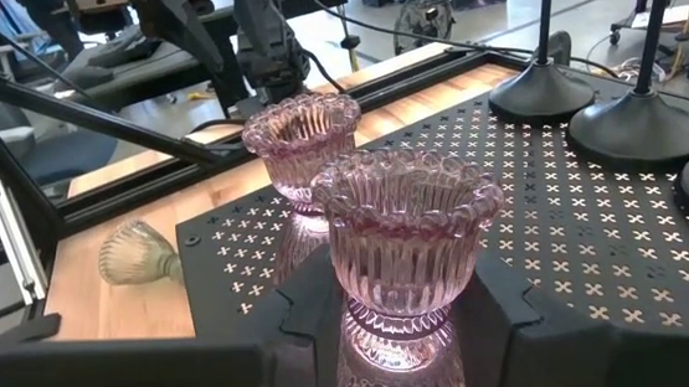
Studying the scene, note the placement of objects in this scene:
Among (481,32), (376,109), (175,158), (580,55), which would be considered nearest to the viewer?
(175,158)

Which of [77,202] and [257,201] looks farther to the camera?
[77,202]

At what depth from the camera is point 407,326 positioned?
0.272ft

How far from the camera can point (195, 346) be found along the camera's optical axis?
0.035 m

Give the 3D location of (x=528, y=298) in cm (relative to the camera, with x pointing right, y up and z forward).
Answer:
(3.3, -1.9, 7.1)

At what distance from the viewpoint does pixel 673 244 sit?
0.169m

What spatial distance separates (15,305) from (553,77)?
58.3 centimetres

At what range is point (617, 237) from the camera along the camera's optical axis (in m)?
0.180

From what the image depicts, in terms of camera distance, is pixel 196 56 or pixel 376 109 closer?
pixel 196 56

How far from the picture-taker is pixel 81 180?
65.3 cm

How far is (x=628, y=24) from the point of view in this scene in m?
2.584

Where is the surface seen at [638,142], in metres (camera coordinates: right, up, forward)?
(0.157, 0.027, 0.209)

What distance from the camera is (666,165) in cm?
20.1

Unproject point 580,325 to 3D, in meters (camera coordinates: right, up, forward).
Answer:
(0.036, -0.020, 0.060)

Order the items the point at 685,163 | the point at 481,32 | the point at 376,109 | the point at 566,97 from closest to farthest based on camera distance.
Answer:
the point at 685,163 → the point at 566,97 → the point at 376,109 → the point at 481,32

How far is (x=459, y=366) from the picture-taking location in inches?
3.30

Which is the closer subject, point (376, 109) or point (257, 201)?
point (257, 201)

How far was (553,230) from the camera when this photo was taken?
19.2 centimetres

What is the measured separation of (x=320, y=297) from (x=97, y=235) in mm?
545

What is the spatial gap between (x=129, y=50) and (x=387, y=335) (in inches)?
43.59

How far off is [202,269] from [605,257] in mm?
197

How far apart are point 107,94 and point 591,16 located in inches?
136.62

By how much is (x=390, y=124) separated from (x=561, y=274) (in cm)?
44.3
